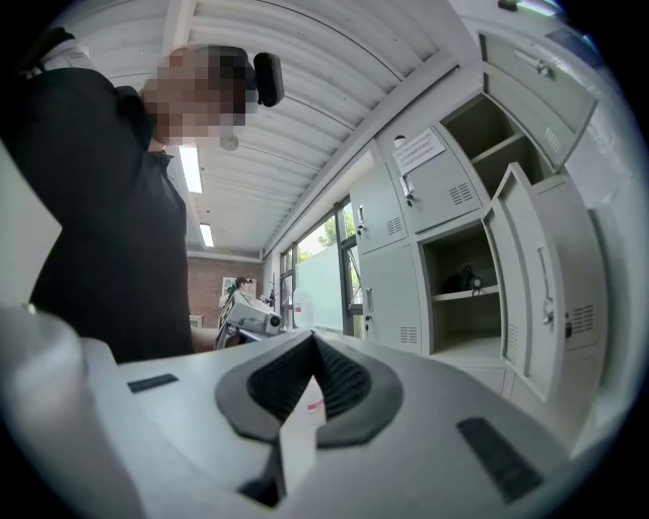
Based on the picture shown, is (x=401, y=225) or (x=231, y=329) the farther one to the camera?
(x=401, y=225)

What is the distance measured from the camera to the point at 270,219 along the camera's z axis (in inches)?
122.81

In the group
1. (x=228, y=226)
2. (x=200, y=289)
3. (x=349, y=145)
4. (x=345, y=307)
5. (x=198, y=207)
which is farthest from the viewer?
(x=200, y=289)

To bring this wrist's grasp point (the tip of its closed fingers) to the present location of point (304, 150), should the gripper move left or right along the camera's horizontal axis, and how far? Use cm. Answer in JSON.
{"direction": "left", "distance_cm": 18.8}

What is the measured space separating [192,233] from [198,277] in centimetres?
139.0

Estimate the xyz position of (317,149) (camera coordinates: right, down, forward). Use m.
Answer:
(-0.034, -1.338, 1.637)

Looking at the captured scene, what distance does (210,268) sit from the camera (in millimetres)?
4006

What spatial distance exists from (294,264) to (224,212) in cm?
189.3

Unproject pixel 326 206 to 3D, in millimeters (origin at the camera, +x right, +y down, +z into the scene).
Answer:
(84, -838, 2349)

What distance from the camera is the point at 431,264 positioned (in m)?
0.552

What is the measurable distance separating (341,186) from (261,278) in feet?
13.011

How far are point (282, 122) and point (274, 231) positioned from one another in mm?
2644

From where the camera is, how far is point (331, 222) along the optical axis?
2525 mm

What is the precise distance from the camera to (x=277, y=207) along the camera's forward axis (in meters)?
2.735

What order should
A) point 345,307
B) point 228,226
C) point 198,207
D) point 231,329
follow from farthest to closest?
point 228,226, point 198,207, point 345,307, point 231,329

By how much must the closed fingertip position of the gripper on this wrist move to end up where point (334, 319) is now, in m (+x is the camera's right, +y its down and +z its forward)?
(0.209, 0.864, 2.112)

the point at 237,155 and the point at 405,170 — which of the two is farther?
the point at 237,155

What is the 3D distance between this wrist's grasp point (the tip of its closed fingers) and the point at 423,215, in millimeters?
601

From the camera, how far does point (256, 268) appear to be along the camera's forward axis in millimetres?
4747

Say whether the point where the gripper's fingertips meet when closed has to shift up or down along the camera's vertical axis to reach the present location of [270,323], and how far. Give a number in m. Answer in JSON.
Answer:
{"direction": "down", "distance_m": 0.054}

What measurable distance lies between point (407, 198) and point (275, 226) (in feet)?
10.729

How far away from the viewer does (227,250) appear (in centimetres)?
422.8

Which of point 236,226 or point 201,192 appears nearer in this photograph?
point 201,192

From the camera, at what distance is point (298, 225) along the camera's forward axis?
2924mm

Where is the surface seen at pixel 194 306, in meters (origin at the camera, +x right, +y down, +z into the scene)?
(-3.640, 1.369, 3.579)

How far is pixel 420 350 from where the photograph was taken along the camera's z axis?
45.9 centimetres

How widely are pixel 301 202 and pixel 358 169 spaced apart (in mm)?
1137
